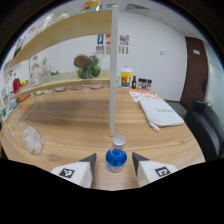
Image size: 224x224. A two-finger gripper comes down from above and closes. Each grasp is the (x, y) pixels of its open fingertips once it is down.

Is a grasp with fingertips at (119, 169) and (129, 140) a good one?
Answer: Yes

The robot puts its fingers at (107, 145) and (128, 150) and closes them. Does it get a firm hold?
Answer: Yes

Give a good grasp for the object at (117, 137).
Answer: [[105, 151], [127, 152]]

